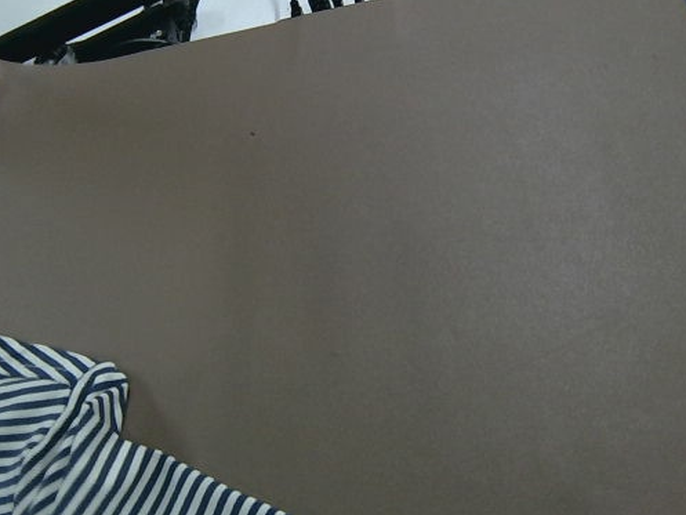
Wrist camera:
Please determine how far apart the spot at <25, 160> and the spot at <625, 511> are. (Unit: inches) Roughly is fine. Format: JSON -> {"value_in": 13}
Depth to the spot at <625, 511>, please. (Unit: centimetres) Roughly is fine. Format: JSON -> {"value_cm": 20}
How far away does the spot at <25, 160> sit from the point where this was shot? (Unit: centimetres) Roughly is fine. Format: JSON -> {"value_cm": 35}
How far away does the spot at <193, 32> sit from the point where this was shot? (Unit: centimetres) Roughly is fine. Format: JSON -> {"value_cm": 53}
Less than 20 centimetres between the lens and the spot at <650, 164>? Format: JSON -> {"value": false}
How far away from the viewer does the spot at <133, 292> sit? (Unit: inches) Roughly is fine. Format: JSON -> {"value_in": 11}
